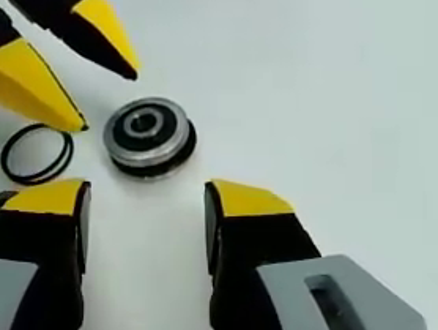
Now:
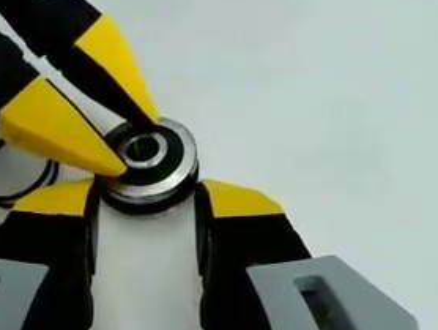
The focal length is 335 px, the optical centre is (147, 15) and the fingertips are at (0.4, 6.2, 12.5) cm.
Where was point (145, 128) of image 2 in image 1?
[145, 106]
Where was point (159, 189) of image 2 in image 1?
[156, 154]
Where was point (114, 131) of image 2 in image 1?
[122, 110]
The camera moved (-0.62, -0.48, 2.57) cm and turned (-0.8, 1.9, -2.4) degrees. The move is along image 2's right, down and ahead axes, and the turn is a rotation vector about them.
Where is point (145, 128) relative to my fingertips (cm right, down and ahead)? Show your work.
In image 1: (145, 106)
Lens distortion: small
Corrected for the turn = (145, 106) rotated by (0.8, -1.9, 2.4) degrees = (130, 101)
Parallax in y = 101 - 128 = -27 px
Pixels from centre = 101 - 15 = 86 px
Depth = (focal length * move down - pixels from centre * move ahead) / parallax = (335 * (-0.48) - 86 * 2.57) / (-27) = (-160.8 - 221.02) / (-27) = -381.82 / (-27) = 14.1 cm
Right of the camera = (x - centre x) * depth / focal length = (145 - 147) * 14.1 / 335 = -0.1 cm
Down from the camera = (y - centre y) * depth / focal length = (128 - 15) * 14.1 / 335 = 4.8 cm
From the fingertips = (right, down, depth) - fingertips = (-0.1, 4.8, 14.1) - (0.4, 6.2, 12.5) = (-0.5, -1.4, 1.6) cm
Is that point where the fingertips would close? no
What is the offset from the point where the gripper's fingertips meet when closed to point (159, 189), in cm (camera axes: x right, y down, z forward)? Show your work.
In image 1: (156, 154)
Lens distortion: too large to triangulate
Estimated depth ~ 11.0 cm
Right of the camera ~ 0.4 cm
Down from the camera ~ 6.3 cm
From the fingertips = (right, down, depth) - fingertips = (0.4, 6.3, 11.0) - (0.4, 6.2, 12.5) = (0.0, 0.1, -1.5) cm
Is that point where the fingertips would close? yes
